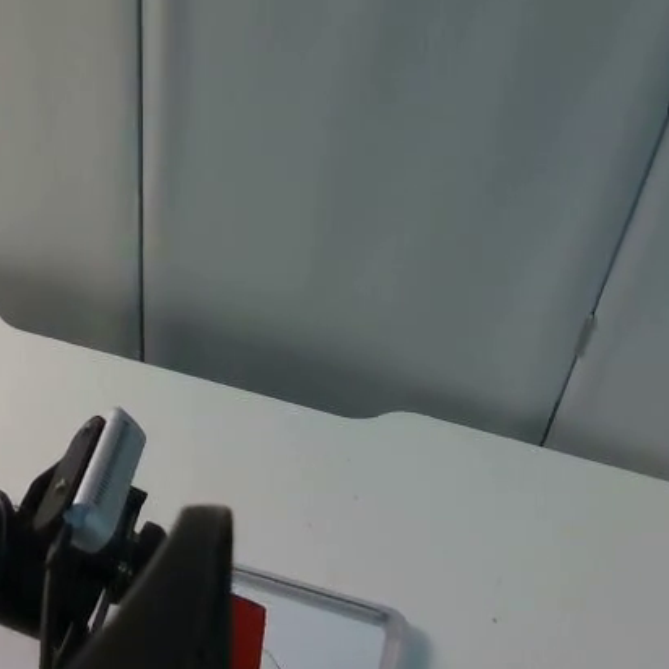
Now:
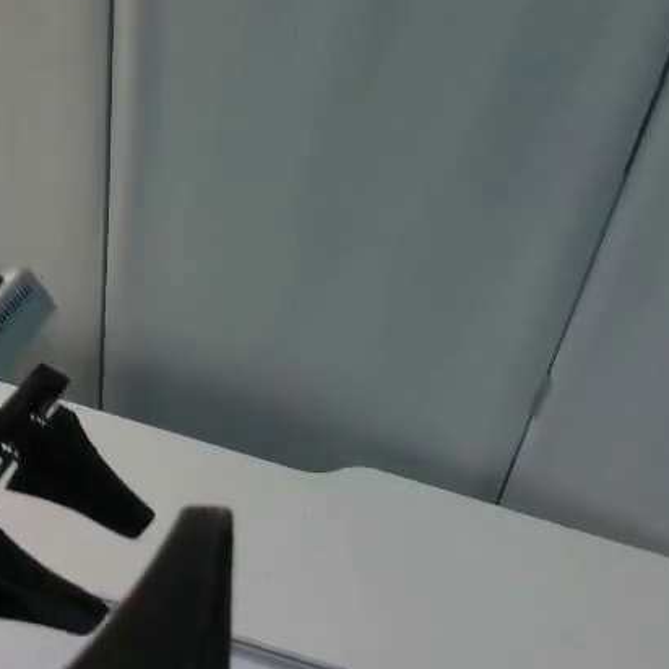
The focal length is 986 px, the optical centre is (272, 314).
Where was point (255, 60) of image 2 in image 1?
[288, 0]
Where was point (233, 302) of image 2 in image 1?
[271, 249]
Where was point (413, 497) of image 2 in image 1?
[457, 440]
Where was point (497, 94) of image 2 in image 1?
[538, 26]
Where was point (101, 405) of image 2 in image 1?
[143, 352]
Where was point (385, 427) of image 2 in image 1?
[427, 371]
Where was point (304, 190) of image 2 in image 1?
[340, 133]
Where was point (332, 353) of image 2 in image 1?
[372, 297]
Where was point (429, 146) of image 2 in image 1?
[468, 83]
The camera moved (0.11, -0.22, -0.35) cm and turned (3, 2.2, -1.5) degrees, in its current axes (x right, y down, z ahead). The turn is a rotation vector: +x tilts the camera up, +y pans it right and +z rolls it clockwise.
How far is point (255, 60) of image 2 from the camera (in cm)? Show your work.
In image 1: (288, 0)
Lens distortion: small
Without the rotation = (288, 0) rotated by (-3, -2.2, 1.5) degrees = (258, 56)
Shift in y = 56 − 60 = -4 px, too small to triangulate
Depth ≈ 74.6 cm
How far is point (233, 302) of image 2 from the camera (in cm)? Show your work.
In image 1: (271, 249)
Lens distortion: small
Without the rotation = (271, 249) rotated by (-3, -2.2, 1.5) degrees = (234, 300)
Shift in y = 300 − 302 = -2 px, too small to triangulate
Depth ≈ 88.4 cm
